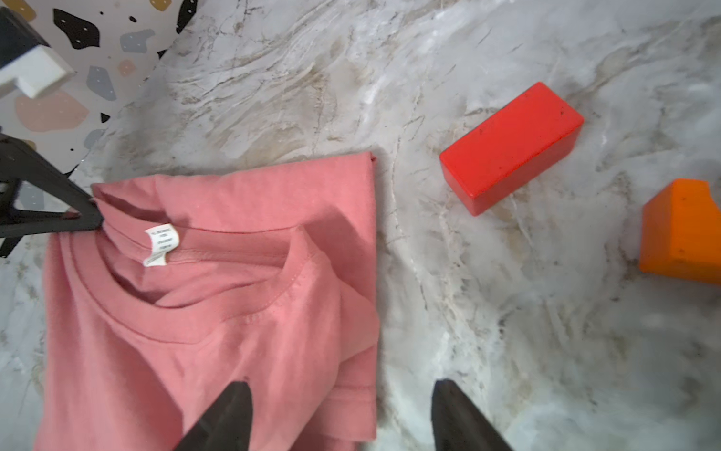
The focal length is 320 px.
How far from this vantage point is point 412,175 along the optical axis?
199mm

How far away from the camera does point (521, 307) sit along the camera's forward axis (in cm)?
16.1

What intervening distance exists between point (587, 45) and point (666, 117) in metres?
0.054

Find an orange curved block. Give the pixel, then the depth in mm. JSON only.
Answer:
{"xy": [708, 242], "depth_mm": 122}

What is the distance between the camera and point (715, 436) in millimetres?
129

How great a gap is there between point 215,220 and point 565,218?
21.9cm

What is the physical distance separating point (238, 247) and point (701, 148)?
0.254 m

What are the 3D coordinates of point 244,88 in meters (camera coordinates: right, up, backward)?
(-0.105, 0.114, -0.277)

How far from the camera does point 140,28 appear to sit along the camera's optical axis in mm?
360

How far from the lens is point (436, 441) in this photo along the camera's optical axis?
0.100m

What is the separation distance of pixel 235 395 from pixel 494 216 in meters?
0.146

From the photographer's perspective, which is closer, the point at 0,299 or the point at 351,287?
the point at 351,287

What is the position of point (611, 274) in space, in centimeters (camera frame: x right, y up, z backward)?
(11.3, -2.0, -15.2)

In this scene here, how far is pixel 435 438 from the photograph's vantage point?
101 mm

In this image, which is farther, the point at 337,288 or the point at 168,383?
the point at 168,383

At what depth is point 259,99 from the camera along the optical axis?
26.7cm

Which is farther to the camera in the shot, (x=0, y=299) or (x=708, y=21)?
(x=0, y=299)

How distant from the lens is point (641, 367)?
0.462ft

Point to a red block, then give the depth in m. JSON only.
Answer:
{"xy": [510, 147], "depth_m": 0.154}
